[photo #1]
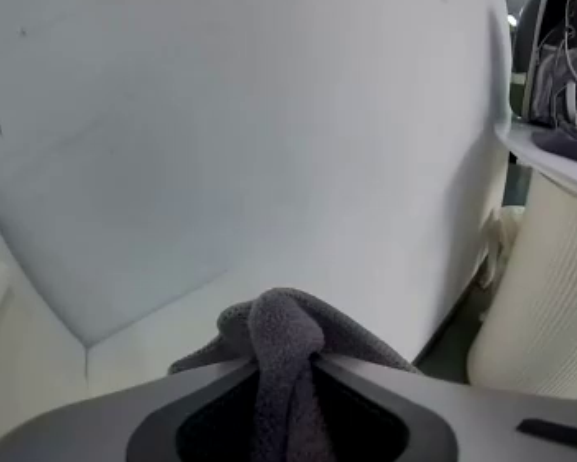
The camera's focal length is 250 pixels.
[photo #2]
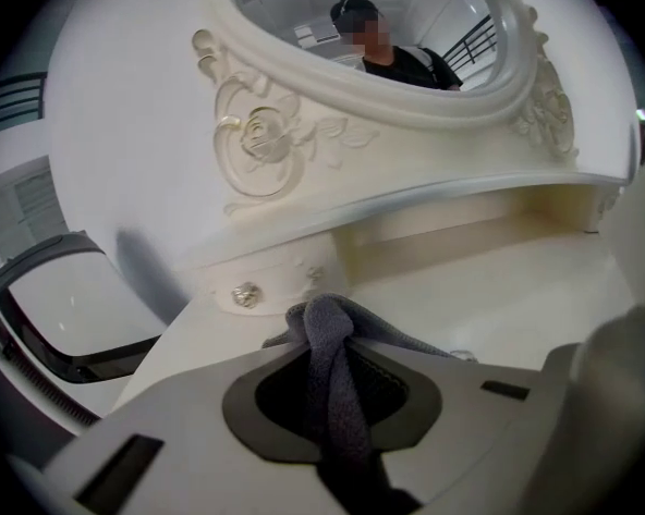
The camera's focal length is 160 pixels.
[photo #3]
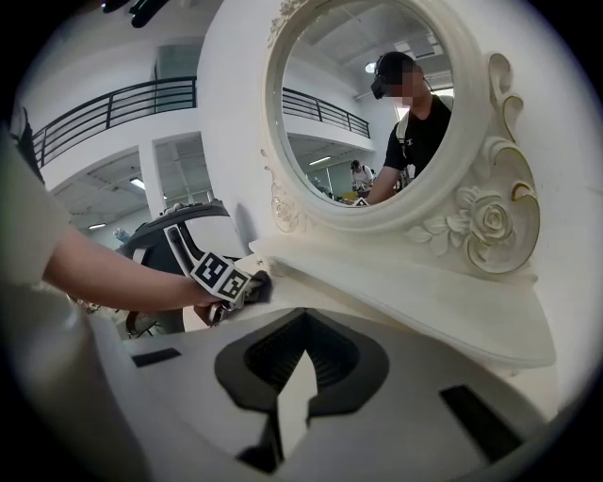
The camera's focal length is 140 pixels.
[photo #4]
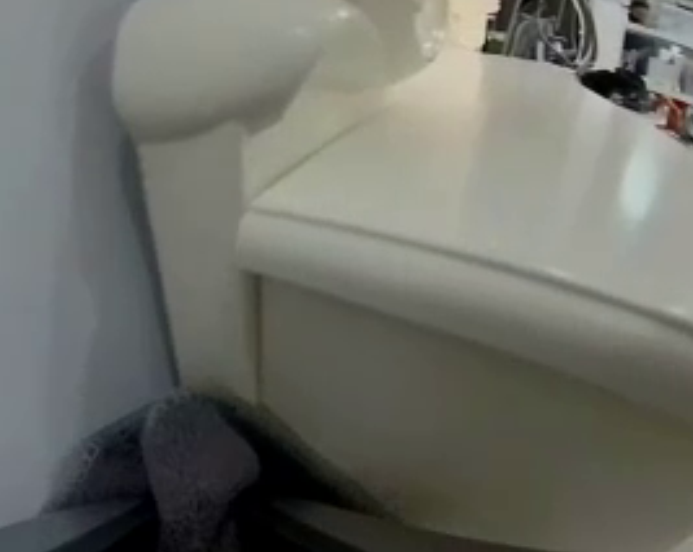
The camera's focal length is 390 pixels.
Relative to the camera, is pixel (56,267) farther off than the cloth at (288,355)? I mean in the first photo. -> yes
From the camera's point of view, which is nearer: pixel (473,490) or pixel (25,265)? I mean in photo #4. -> pixel (25,265)
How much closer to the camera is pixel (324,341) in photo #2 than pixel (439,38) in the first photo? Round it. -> 21 cm
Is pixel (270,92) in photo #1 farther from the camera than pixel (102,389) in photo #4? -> yes
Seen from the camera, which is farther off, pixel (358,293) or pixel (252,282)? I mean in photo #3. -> pixel (252,282)
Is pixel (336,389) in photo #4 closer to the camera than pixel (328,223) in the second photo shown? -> yes
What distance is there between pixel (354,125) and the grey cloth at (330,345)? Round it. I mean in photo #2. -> 23 cm
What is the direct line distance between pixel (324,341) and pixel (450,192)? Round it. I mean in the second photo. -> 13 cm
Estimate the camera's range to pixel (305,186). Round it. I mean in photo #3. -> 39 cm
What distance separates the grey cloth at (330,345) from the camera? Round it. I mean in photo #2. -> 10 cm
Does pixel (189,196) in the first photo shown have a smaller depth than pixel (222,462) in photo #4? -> no
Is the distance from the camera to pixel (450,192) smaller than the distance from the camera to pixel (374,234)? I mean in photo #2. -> yes
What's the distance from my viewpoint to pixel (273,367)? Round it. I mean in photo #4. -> 9 cm
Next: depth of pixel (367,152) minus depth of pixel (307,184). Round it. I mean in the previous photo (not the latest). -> 321 cm
